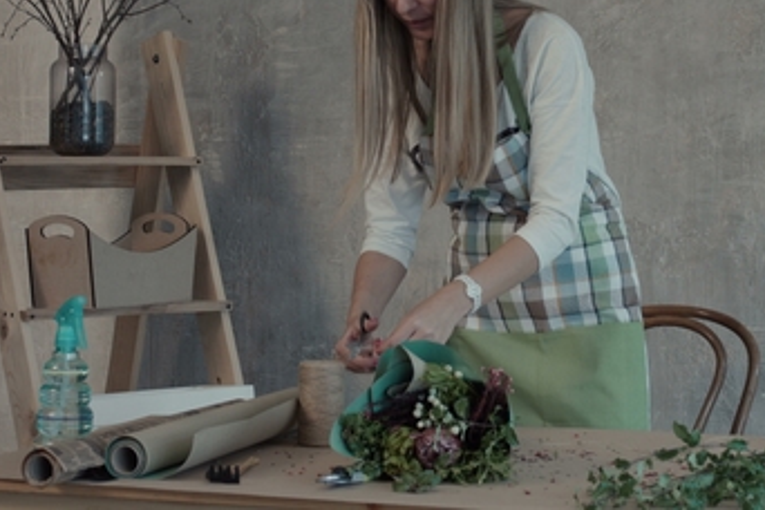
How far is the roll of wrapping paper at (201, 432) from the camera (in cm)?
187.2
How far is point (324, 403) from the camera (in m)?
2.096
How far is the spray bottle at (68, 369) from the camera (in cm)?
205.1
